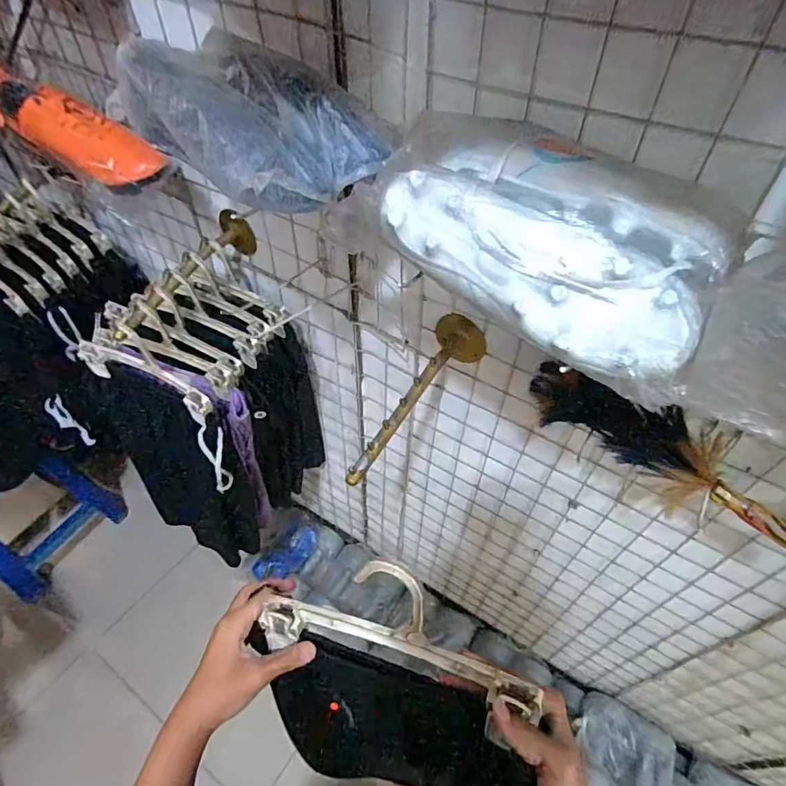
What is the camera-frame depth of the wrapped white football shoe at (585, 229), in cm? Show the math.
Edge pixels: (392, 154), (708, 310)
True size parallel to the image plane ≈ 24.8 cm
Apparent size = √((708 - 392)² + (310 - 154)²) = 352 px
Focal length ≈ 460 px
Depth = focal length · true size / apparent size = 460 · 24.8 / 352 = 32.4 cm
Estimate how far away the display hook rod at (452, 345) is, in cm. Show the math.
Edge pixels: (485, 334), (345, 477)
True size parallel to the image plane ≈ 24.2 cm
Apparent size = √((485 - 345)² + (477 - 334)²) = 200 px
Depth = focal length · true size / apparent size = 460 · 24.2 / 200 = 55.7 cm
